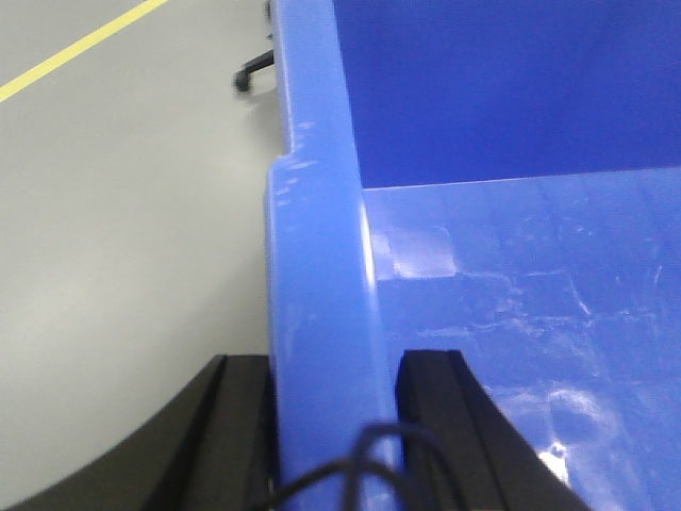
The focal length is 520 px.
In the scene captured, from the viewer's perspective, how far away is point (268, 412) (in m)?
0.102

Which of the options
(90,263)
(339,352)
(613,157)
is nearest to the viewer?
(339,352)

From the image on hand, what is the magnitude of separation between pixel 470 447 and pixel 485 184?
0.871ft

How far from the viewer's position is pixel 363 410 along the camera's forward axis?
0.355ft

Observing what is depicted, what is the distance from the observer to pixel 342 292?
0.111m

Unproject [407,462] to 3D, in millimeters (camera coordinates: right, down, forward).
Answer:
(15, 42, 97)

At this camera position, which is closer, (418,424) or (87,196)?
(418,424)

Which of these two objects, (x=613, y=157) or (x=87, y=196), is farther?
(x=87, y=196)

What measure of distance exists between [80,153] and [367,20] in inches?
62.14

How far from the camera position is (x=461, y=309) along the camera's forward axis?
29.0cm

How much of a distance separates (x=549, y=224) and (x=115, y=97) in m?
1.676

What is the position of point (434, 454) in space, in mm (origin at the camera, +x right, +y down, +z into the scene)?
(17, 35, 84)

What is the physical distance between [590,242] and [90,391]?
121.6 centimetres

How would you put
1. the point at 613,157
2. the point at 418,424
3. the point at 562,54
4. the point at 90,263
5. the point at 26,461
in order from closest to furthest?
the point at 418,424, the point at 562,54, the point at 613,157, the point at 26,461, the point at 90,263

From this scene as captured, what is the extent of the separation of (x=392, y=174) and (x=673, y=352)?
0.569 feet

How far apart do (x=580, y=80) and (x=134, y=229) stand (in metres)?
1.373

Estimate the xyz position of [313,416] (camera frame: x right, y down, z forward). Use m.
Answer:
(-0.003, 0.037, 0.105)

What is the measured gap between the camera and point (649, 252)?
0.307 metres

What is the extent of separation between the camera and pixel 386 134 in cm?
28.6

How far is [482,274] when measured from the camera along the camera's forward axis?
0.982ft

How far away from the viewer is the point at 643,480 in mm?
254

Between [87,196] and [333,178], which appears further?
[87,196]

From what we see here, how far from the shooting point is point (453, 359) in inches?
4.16
